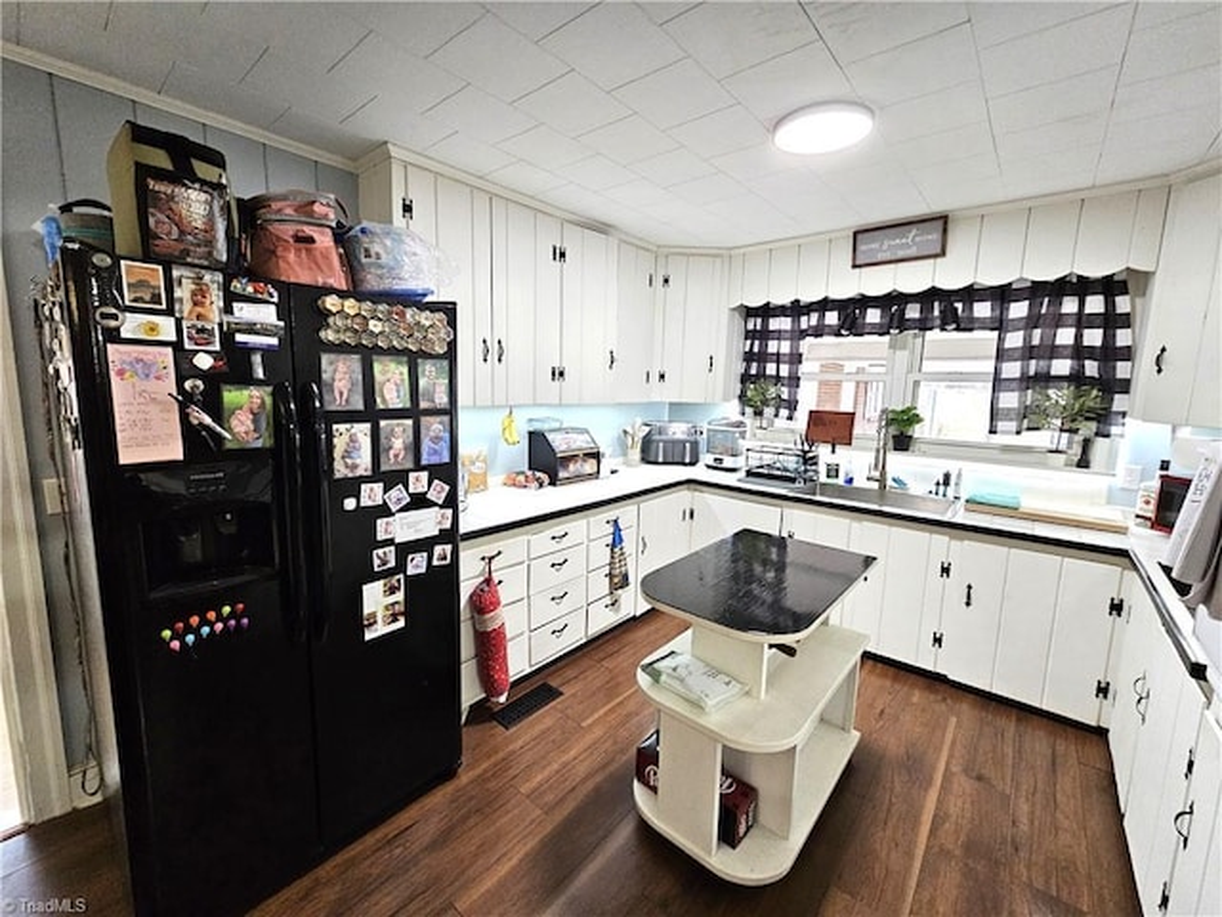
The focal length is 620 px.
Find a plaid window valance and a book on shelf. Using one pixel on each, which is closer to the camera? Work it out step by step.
Plaid window valance: pixel (1011, 310), depth ≈ 271.9 cm
Book on shelf: pixel (694, 681), depth ≈ 165.0 cm
Depths: 165.0 < 271.9
Closer: book on shelf
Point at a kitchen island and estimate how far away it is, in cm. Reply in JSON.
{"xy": [776, 709], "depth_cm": 161.7}
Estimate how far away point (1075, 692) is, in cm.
219.7
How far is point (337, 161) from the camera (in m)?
2.197
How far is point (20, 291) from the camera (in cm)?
165.7
